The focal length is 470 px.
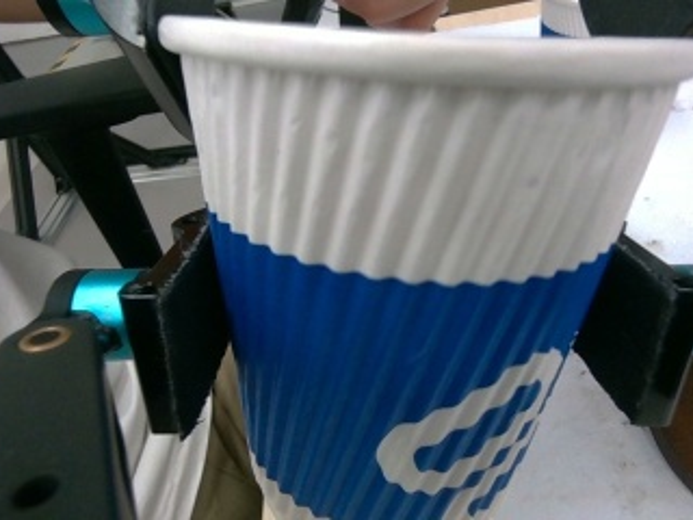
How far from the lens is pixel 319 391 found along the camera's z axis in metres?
0.075

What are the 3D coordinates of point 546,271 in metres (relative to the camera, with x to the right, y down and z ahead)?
(0.028, 0.002, 0.064)

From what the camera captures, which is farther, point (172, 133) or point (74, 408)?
point (172, 133)

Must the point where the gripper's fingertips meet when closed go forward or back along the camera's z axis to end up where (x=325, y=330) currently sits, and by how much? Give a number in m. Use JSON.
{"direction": "back", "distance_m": 0.043}

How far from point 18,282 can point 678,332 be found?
1.220ft

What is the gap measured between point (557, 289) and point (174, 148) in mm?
1652

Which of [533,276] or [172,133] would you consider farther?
[172,133]

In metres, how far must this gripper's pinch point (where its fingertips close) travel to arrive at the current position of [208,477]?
0.255

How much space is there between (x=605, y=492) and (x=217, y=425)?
24.3 cm

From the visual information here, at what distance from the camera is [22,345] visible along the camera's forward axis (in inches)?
2.63

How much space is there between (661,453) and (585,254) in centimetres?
18.2

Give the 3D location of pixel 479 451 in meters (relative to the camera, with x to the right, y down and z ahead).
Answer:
(0.023, 0.033, 0.080)

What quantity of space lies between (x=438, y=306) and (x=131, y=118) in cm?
41.3

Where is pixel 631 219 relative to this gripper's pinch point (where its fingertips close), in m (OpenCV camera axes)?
(0.162, -0.031, 0.168)

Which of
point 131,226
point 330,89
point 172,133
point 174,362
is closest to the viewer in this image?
point 330,89

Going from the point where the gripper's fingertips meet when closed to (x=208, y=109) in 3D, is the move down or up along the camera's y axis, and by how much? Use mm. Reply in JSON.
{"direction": "up", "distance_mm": 27}

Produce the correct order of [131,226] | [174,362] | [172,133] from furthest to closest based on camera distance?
[172,133] > [131,226] > [174,362]

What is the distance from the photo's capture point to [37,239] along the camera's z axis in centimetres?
139.2

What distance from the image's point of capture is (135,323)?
75 mm

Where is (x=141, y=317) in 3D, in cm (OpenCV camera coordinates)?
(-3.2, 0.9, 7.5)

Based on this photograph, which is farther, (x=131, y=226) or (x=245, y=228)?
(x=131, y=226)

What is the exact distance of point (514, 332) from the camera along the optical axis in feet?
0.223

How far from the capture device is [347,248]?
0.062 meters

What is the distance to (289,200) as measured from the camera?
62mm

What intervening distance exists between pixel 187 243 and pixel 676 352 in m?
0.087

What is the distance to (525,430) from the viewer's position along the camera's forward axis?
0.278 ft

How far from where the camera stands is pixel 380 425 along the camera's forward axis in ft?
0.245
